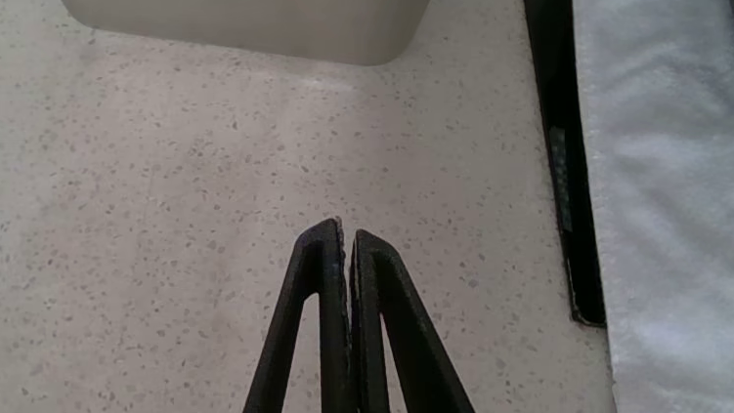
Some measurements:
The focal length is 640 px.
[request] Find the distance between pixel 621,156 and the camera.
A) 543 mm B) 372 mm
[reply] B
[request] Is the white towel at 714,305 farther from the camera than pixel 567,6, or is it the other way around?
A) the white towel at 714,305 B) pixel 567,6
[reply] B
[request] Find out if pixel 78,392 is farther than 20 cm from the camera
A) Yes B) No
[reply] A
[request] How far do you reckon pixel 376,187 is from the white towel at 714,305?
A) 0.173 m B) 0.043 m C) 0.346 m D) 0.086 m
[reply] A
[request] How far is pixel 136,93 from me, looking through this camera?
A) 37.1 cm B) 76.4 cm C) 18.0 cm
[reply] A
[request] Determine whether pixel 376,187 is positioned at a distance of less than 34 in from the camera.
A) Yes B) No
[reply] A
